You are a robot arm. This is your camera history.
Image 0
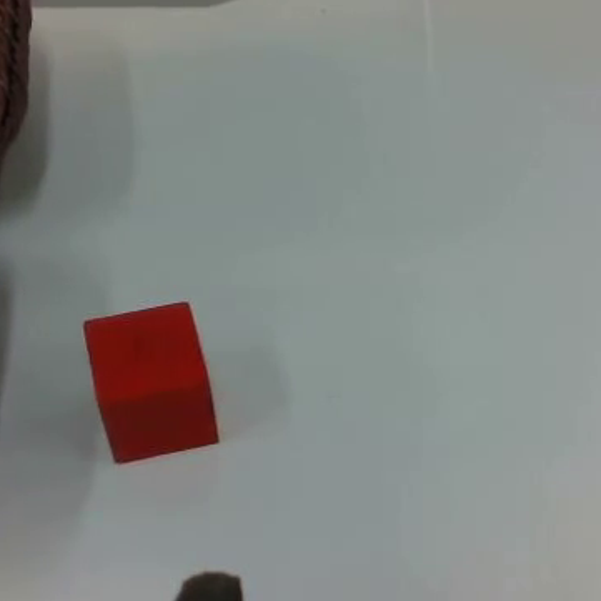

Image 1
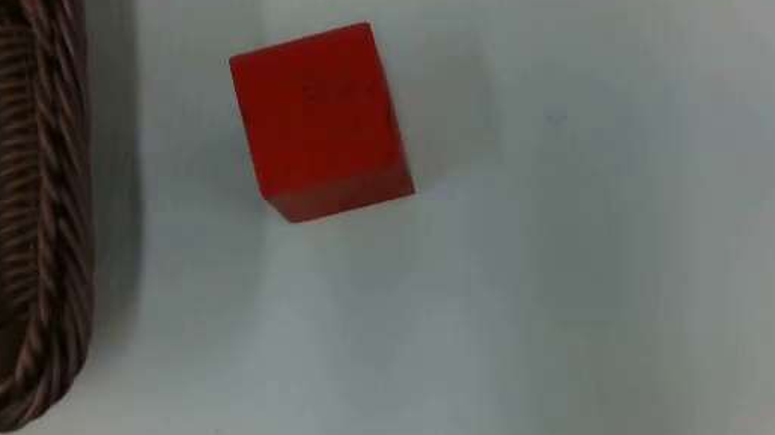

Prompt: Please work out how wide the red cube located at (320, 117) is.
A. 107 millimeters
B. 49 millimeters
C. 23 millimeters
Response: B

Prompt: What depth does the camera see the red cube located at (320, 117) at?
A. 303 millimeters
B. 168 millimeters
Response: A

